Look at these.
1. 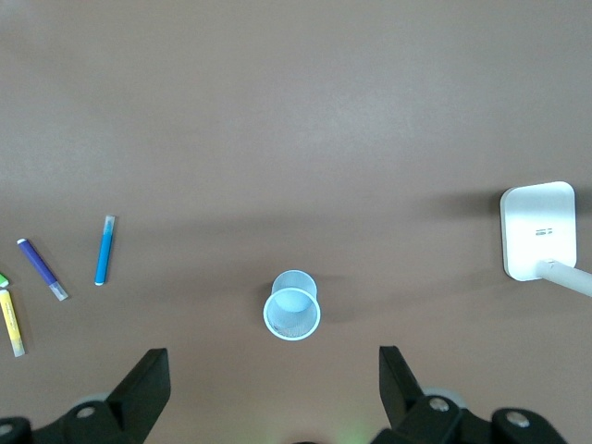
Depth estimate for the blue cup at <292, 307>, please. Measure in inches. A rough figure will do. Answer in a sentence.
In this image, the depth of the blue cup at <292, 307> is roughly 26 inches.
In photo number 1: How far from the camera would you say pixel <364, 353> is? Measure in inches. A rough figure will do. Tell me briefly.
Looking through the camera, pixel <364, 353> is about 27 inches away.
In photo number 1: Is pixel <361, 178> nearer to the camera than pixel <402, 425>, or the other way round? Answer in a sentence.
In the depth comparison of pixel <402, 425> and pixel <361, 178>, the closer one is pixel <402, 425>.
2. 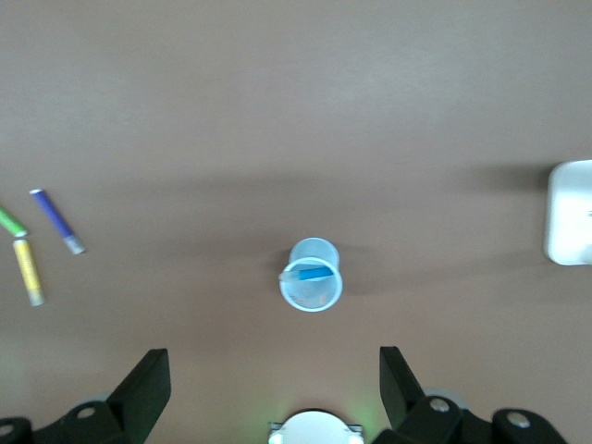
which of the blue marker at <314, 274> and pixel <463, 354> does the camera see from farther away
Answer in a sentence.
Looking at the blue marker at <314, 274> and pixel <463, 354>, the one further back is pixel <463, 354>.
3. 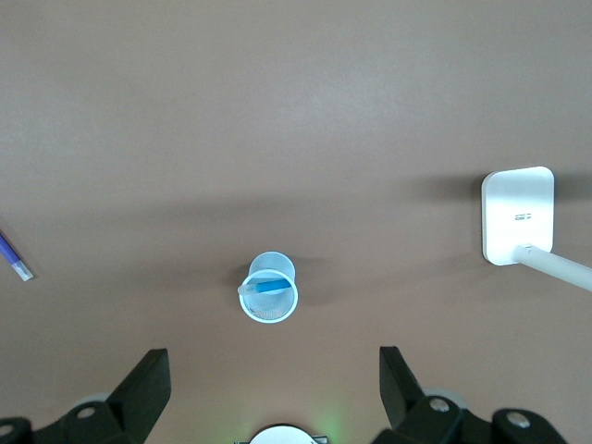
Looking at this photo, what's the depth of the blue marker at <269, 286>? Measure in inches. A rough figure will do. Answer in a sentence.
From the lens, the blue marker at <269, 286> is about 23 inches away.
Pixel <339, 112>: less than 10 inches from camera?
no
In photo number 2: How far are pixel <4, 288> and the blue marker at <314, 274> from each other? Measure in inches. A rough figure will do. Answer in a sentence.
The 3D distance between pixel <4, 288> and the blue marker at <314, 274> comes to 24 inches.
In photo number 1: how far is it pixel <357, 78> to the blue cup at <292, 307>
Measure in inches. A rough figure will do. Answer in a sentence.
The segment joining pixel <357, 78> and the blue cup at <292, 307> has a length of 16 inches.
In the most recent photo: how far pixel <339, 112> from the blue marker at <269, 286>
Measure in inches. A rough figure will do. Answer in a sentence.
In the real scene, pixel <339, 112> and the blue marker at <269, 286> are separated by 12 inches, point to point.
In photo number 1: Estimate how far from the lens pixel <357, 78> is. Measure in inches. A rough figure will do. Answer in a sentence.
From the look of it, pixel <357, 78> is 23 inches from the camera.
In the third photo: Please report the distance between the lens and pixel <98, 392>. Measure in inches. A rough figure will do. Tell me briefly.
The depth of pixel <98, 392> is 27 inches.
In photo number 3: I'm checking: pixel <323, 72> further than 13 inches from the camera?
yes
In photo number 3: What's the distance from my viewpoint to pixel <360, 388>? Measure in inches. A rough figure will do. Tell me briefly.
The z-distance from the camera to pixel <360, 388> is 28 inches.
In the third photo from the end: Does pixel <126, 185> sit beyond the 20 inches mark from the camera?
yes
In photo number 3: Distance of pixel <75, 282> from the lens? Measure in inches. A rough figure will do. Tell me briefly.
The distance between the lens and pixel <75, 282> is 25 inches.
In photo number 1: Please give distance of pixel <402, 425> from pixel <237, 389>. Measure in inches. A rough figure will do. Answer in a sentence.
Taking depth into account, pixel <402, 425> and pixel <237, 389> are 26 inches apart.
